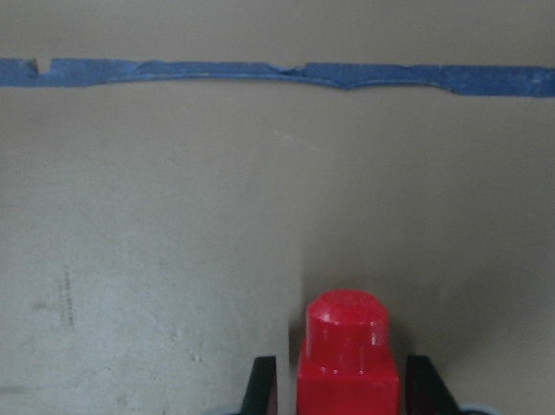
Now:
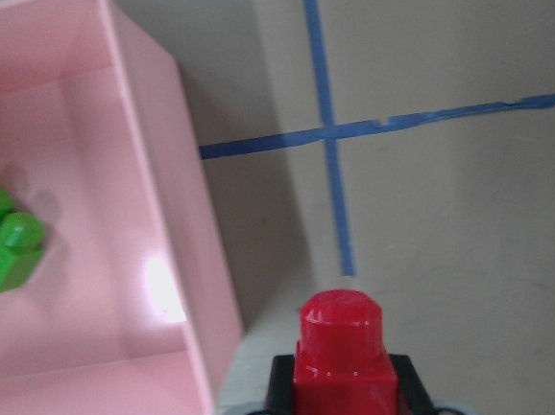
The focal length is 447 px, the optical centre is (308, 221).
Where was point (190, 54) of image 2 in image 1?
out of view
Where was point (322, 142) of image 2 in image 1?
out of view
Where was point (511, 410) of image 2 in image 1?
out of view
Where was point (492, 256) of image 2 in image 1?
[218, 351]
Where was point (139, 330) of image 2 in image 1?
out of view
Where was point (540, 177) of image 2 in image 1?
[317, 220]
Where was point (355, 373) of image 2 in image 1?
moved
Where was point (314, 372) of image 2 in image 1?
moved
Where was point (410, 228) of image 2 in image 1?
[77, 278]
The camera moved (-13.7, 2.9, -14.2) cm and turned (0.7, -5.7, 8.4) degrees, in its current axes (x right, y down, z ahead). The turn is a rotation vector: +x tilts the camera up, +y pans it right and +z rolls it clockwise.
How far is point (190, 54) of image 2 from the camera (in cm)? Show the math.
Match in image 1: out of view, so can't triangulate
Depth by eye ≈ 31.9 cm
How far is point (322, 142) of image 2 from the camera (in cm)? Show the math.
Match in image 1: out of view, so can't triangulate
Depth by eye ≈ 31.6 cm
